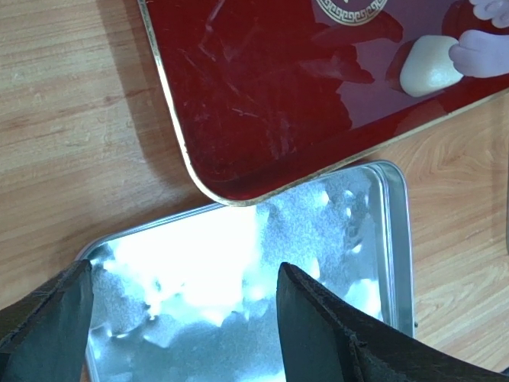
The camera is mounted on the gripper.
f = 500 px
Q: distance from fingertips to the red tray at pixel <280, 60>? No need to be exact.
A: 5 in.
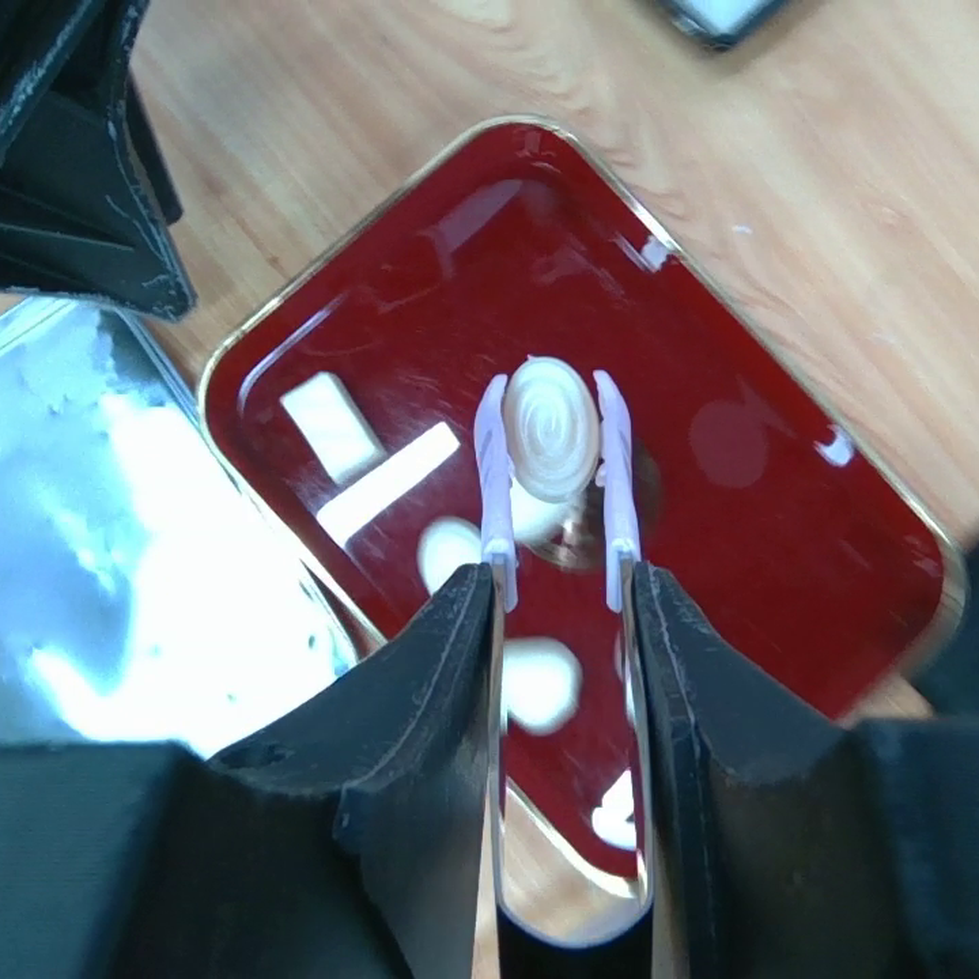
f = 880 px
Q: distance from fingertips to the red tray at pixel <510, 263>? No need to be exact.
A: 8 in.
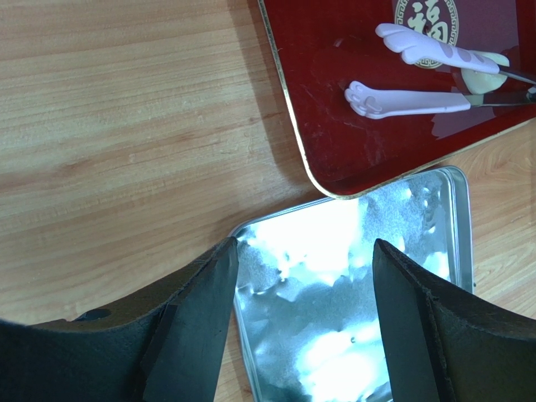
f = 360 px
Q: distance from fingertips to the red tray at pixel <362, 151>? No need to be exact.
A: 4 in.
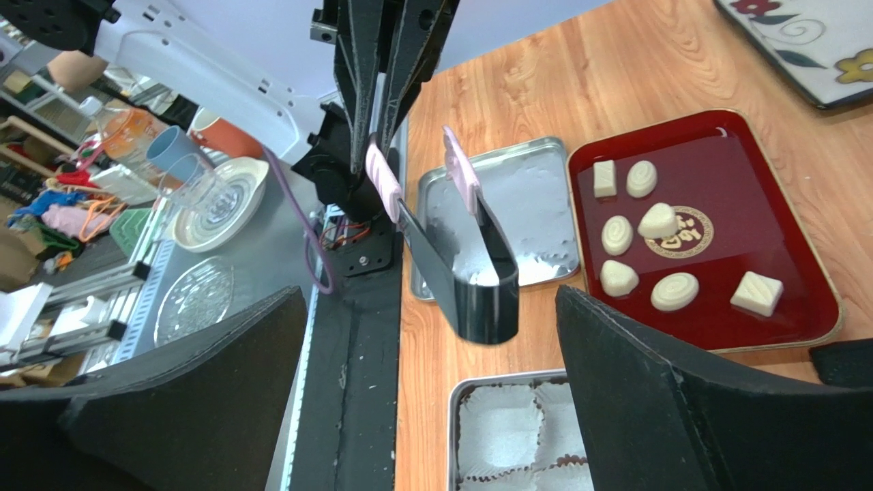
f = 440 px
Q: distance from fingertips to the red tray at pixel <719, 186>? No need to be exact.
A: 15 in.
